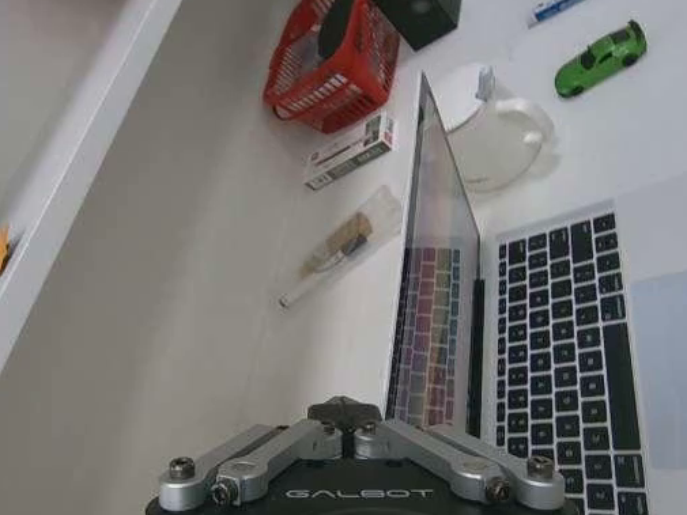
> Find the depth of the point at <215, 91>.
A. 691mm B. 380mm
A
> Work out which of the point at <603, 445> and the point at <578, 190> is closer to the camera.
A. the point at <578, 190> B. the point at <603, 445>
B
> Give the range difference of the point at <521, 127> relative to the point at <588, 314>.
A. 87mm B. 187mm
A
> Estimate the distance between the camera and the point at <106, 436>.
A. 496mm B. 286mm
A
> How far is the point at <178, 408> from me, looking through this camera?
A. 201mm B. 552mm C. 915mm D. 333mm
B
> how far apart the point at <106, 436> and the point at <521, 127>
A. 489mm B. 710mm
A
